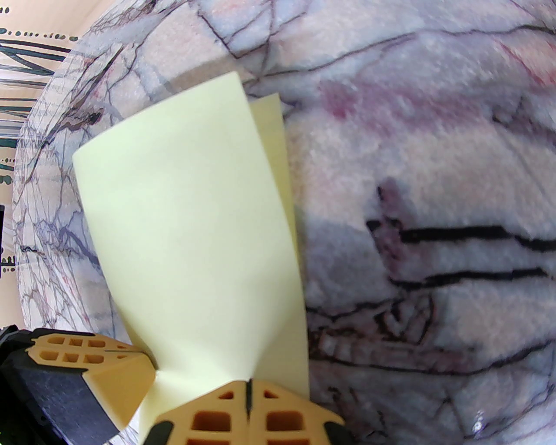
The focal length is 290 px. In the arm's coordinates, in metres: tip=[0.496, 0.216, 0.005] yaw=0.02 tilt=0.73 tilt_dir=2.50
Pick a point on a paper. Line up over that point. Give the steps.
Paper: at (193, 234)
Where the gripper would land: (259, 369)
Offset right in the image ≈ -0.024 m
Offset up in the image ≈ 0.045 m
Image right, in the arm's axes = (cos(yaw), sin(yaw)) = (cos(0.02), sin(0.02)) = (1.000, 0.020)
Image up, in the arm's axes = (-sin(yaw), cos(yaw)) = (-0.020, 1.000)
Move = offset right × image right + offset up × image up = -0.024 × (1.000, 0.020) + 0.045 × (-0.020, 1.000) = (-0.025, 0.045) m
New position = tip + move = (0.496, 0.216) + (-0.025, 0.045) = (0.471, 0.261) m
Distance to move = √((-0.025)² + 0.045²) = 0.051 m
Already lined up (within 0.02 m)? 0.051 ≥ 0.02, so no
